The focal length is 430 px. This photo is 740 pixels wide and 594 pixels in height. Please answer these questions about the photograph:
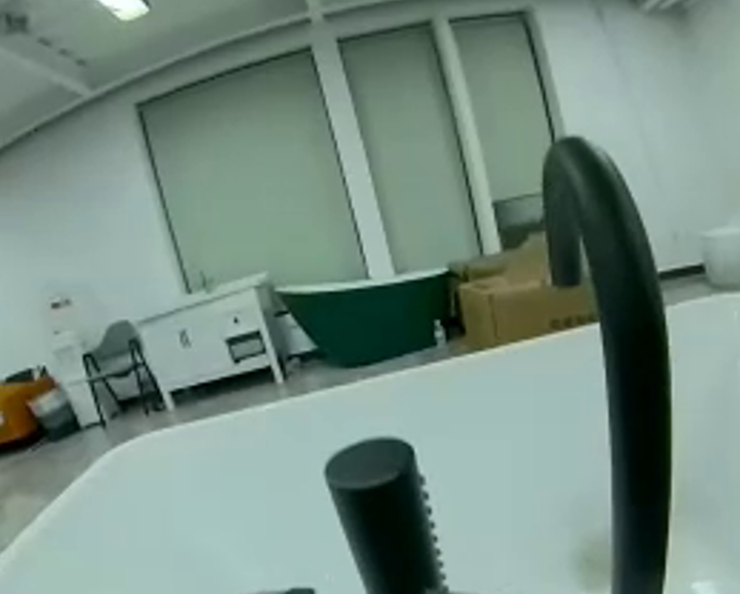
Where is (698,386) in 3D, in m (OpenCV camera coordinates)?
(0.715, 0.169, 0.794)

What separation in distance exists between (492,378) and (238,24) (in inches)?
139.46

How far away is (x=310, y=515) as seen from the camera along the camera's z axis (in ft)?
2.609

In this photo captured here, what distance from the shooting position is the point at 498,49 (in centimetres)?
363.3

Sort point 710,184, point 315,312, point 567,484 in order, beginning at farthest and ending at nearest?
point 710,184, point 315,312, point 567,484

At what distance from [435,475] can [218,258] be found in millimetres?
3281

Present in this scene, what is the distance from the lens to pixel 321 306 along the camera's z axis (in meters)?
3.057

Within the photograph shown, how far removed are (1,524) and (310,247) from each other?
9.818ft

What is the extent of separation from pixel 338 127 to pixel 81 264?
2.578 m

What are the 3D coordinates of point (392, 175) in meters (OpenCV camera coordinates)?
(0.194, -1.038, 3.695)

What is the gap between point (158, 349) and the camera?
10.573 ft

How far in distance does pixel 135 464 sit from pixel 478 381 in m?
0.719

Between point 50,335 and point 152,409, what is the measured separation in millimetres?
1174

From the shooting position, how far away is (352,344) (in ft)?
10.223

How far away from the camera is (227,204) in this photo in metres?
3.611

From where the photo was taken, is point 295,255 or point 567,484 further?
point 295,255

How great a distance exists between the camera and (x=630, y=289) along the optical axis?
0.462 feet

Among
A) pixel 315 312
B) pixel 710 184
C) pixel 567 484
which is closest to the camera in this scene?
pixel 567 484

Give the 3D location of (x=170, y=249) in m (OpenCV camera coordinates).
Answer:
(-1.721, -0.445, 3.579)

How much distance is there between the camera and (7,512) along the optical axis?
74.74 inches

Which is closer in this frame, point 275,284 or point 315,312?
point 315,312

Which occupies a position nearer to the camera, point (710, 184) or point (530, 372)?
point (530, 372)

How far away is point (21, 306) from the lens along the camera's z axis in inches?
139.62
